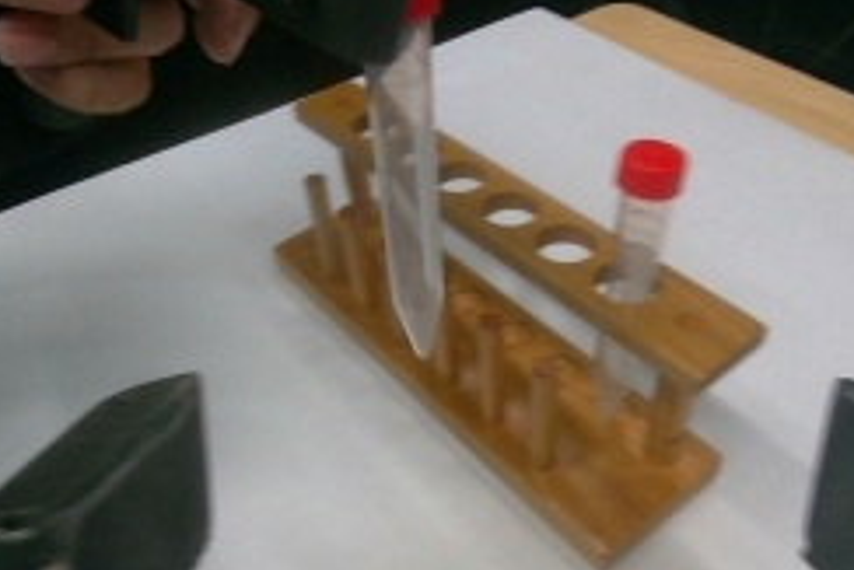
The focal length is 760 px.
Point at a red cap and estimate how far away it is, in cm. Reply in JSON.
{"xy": [652, 159], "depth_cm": 23.2}
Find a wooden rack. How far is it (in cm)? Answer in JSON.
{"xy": [600, 470], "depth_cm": 29.8}
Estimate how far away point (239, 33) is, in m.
0.211
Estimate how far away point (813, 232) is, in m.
0.408
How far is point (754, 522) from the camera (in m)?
0.295
